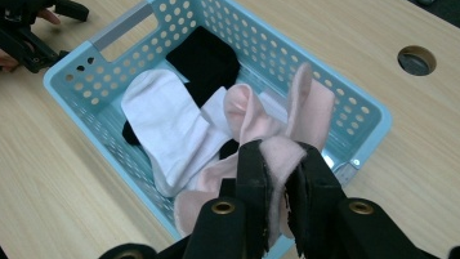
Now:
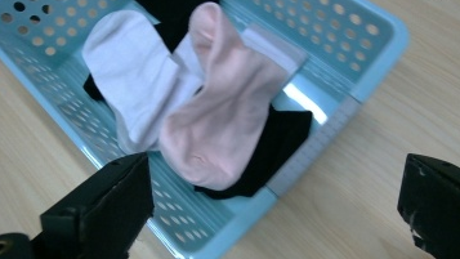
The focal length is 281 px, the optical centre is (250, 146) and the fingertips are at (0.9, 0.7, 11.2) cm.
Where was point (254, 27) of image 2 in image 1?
[269, 92]
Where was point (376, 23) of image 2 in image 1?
[368, 107]
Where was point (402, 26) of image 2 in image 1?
[387, 111]
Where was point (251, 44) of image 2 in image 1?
[266, 106]
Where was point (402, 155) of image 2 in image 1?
[387, 204]
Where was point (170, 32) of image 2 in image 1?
[199, 92]
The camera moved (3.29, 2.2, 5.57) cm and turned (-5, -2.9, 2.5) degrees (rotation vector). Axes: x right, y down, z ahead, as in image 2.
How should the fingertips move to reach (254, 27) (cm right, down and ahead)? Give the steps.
In image 1: (269, 92)
Lens distortion: small
Corrected for the turn = (269, 92) rotated by (5, 2.9, -2.5) degrees = (281, 65)
Shift in y = 65 − 27 = 38 px
Pixels from centre = 65 − 146 = -81 px
Depth = (focal length × move down − pixels from centre × move ahead) / shift = (281 × 2.2 − (-81) × 5.57) / 38 = (618.2 − (-451.17)) / 38 = 1069.37 / 38 = 28.1 cm
Right of the camera = (x − centre x) × depth / focal length = (254 − 250) × 28.1 / 281 = 0.4 cm
Down from the camera = (y − centre y) × depth / focal length = (27 − 146) × 28.1 / 281 = -11.9 cm
From the fingertips = (right, down, depth) − fingertips = (0.4, -11.9, 28.1) − (0.9, 0.7, 11.2) = (-0.5, -12.6, 16.9) cm
Between the fingers? no
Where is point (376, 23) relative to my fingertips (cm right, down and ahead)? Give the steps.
In image 1: (368, 107)
Lens distortion: small
Corrected for the turn = (368, 107) rotated by (5, 2.9, -2.5) degrees = (385, 75)
Shift in y = 75 − 23 = 52 px
Pixels from centre = 75 − 146 = -71 px
Depth = (focal length × move down − pixels from centre × move ahead) / shift = (281 × 2.2 − (-71) × 5.57) / 52 = (618.2 − (-395.47)) / 52 = 1013.67 / 52 = 19.5 cm
Right of the camera = (x − centre x) × depth / focal length = (376 − 250) × 19.5 / 281 = 8.7 cm
Down from the camera = (y − centre y) × depth / focal length = (23 − 146) × 19.5 / 281 = -8.5 cm
From the fingertips = (right, down, depth) − fingertips = (8.7, -8.5, 19.5) − (0.9, 0.7, 11.2) = (7.8, -9.2, 8.3) cm
Between the fingers? no
